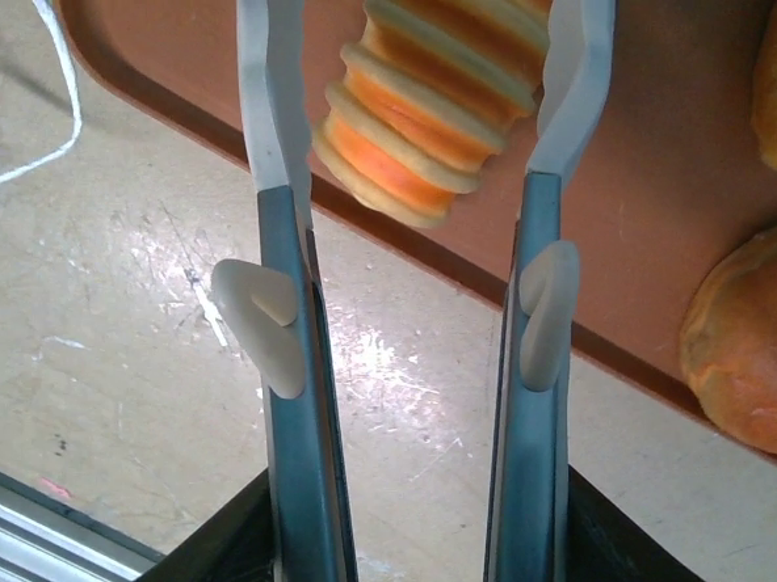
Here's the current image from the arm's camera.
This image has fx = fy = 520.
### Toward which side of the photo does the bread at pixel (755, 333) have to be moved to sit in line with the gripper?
left

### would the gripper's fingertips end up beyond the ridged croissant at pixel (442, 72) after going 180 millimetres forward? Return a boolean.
true

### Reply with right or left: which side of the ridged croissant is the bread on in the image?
right

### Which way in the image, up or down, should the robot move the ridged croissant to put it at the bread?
down

